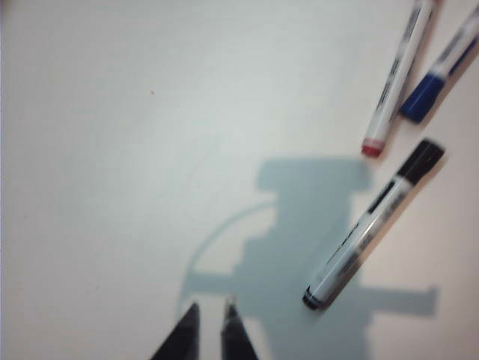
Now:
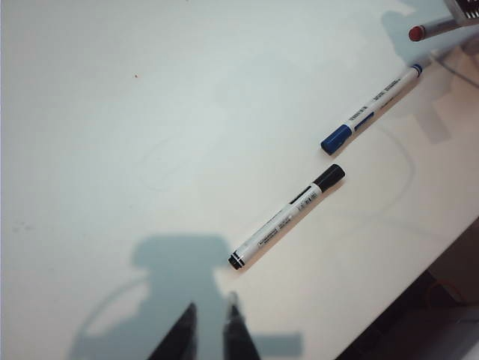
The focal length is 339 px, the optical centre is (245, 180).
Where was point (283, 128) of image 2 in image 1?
[337, 104]
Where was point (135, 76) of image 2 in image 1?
[151, 93]
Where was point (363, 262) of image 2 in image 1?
out of view
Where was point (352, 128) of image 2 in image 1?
[445, 76]
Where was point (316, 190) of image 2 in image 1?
[403, 187]
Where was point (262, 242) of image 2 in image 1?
[340, 273]
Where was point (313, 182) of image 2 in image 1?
[398, 174]
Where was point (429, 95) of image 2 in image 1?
out of view
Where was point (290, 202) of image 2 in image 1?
[368, 210]
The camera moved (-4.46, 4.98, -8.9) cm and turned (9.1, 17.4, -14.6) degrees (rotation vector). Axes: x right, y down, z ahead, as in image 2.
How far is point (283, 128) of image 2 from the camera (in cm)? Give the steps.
Same point in image 1: (337, 104)
Lens distortion: small
Without the rotation = (337, 104) rotated by (-9.1, -17.4, 14.6) degrees = (241, 172)
Shift in y = 172 - 128 = 44 px
Pixels from centre = 172 - 180 = -8 px
Depth = (focal length * move down - pixels from centre * move ahead) / shift = (339 * 4.98 - (-8) * (-8.9)) / 44 = (1688.22 - 71.2) / 44 = 1617.02 / 44 = 36.8 cm
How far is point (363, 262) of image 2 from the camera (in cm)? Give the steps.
Same point in image 1: out of view, so can't triangulate
Estimated depth ≈ 32.7 cm
